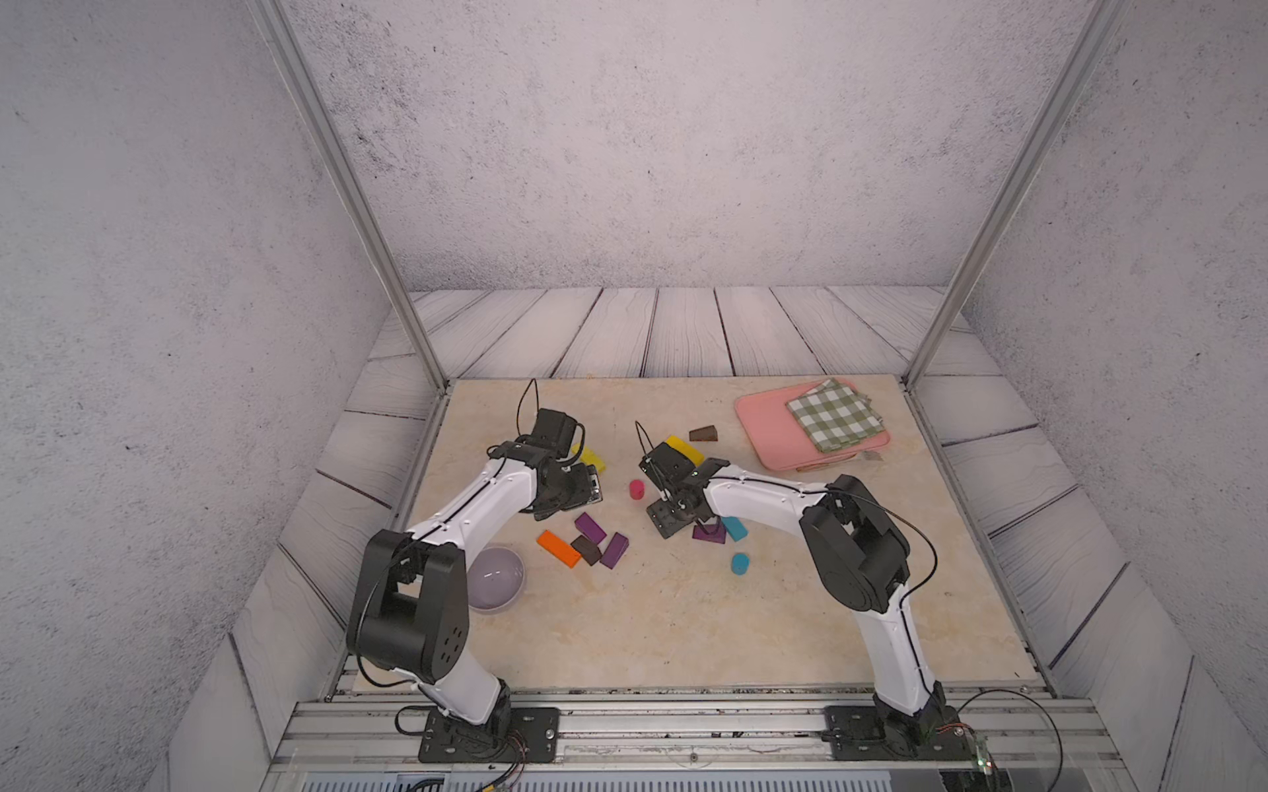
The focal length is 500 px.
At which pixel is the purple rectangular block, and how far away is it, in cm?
(617, 548), 93.6 cm
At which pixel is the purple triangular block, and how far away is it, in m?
(588, 527), 0.973 m
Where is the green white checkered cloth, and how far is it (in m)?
(836, 417), 1.139 m
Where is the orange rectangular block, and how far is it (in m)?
(548, 540), 0.960 m
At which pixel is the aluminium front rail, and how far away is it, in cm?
(1030, 736), 75.5 cm
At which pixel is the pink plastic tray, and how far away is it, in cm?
(805, 427), 112.5 cm
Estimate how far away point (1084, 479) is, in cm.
78.4
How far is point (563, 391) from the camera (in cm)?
123.4
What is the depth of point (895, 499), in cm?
102.9
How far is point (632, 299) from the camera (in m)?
1.104
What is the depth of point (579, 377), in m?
1.274
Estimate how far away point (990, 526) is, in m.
0.998
